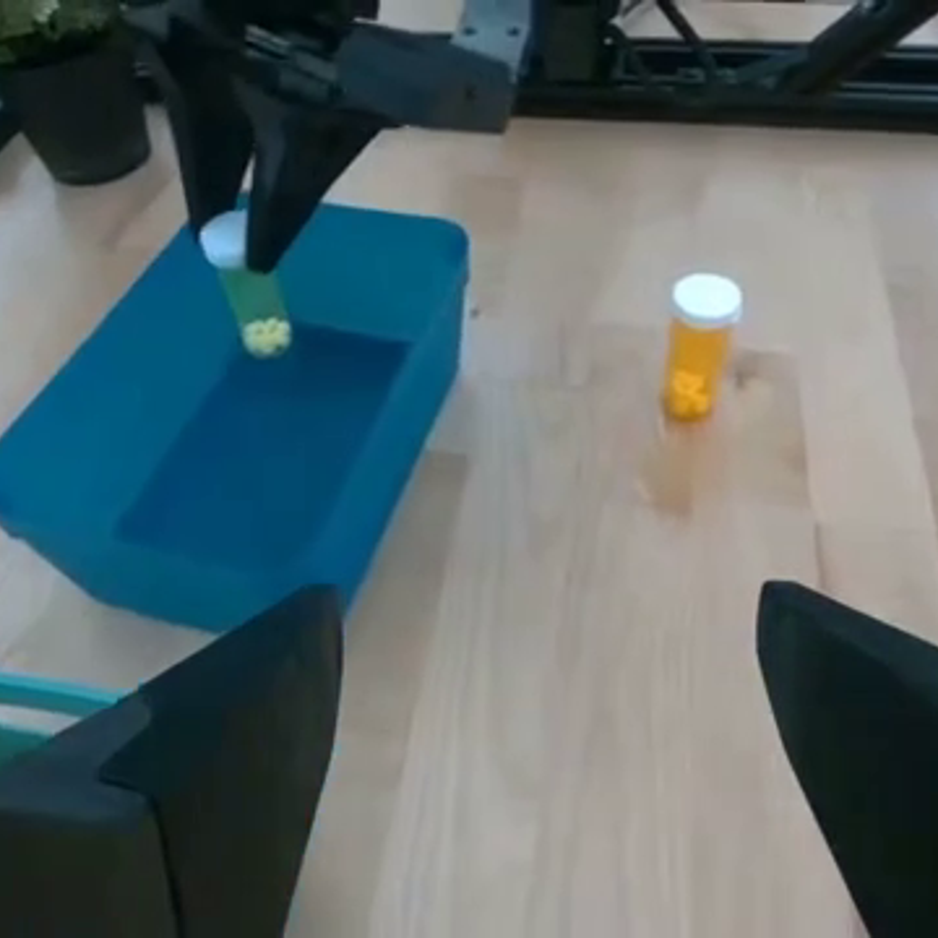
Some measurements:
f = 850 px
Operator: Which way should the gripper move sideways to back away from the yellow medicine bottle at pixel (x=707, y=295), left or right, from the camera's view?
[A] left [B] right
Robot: A
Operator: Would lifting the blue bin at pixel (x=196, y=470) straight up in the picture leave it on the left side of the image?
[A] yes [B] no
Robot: A
